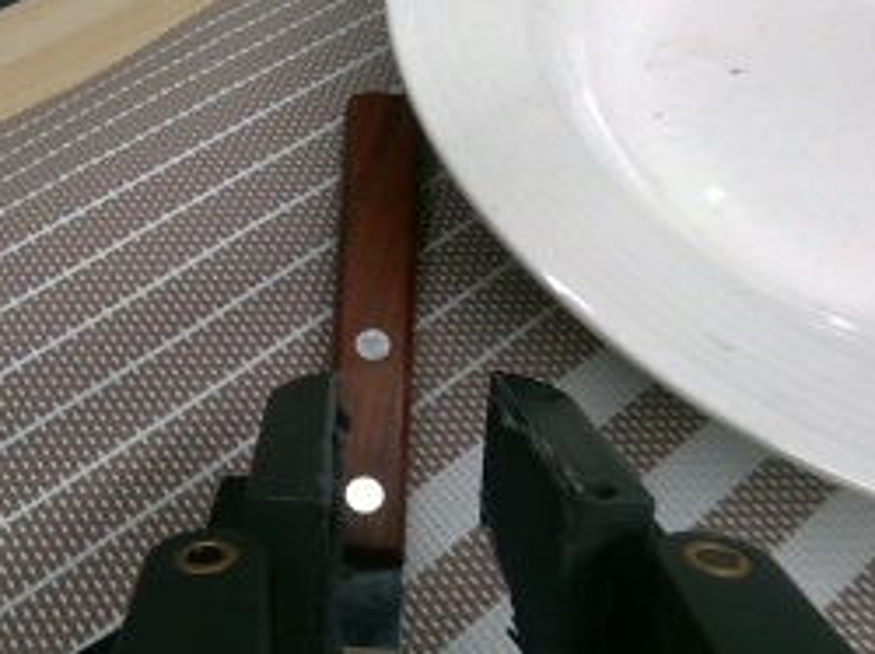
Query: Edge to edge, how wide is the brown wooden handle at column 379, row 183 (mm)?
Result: about 11 millimetres
